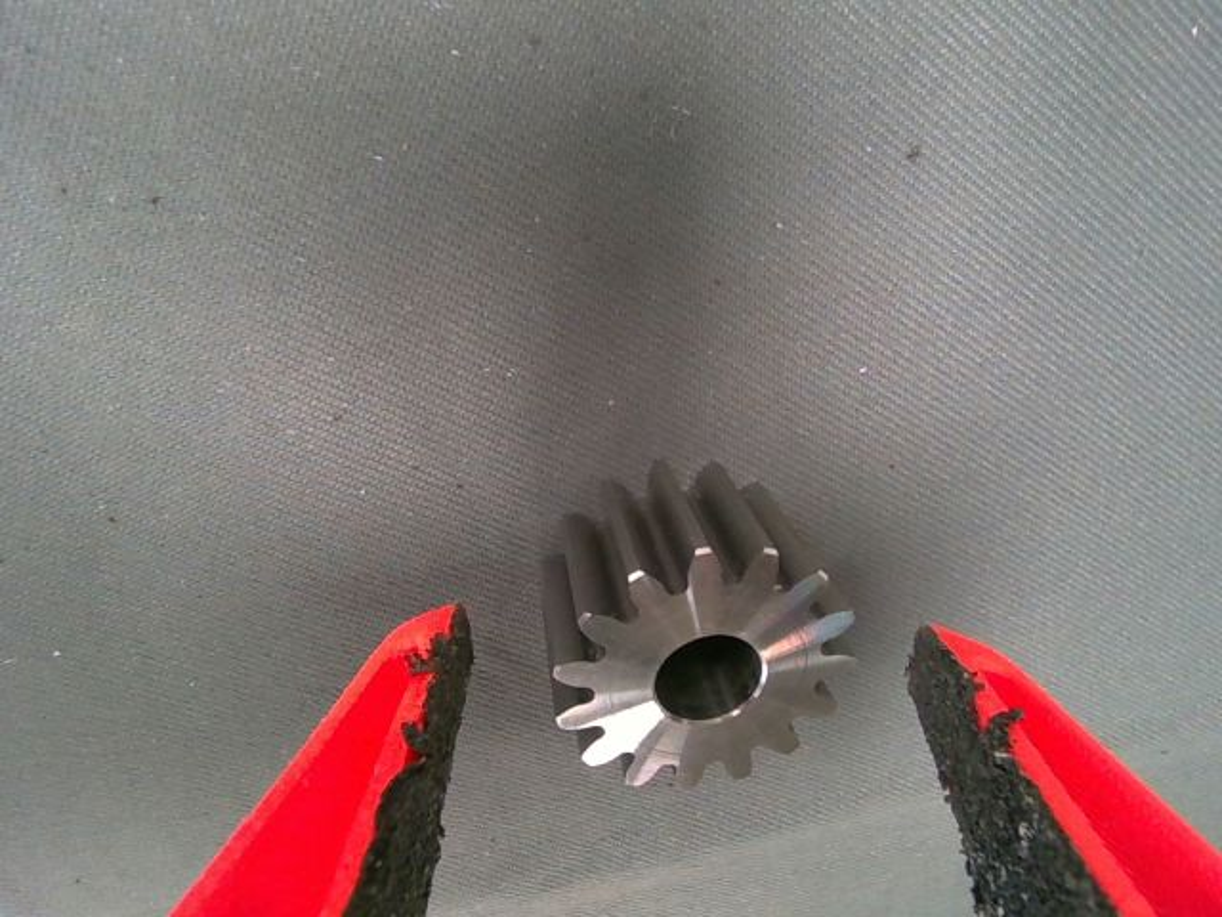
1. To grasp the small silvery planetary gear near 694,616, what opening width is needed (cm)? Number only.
3.9
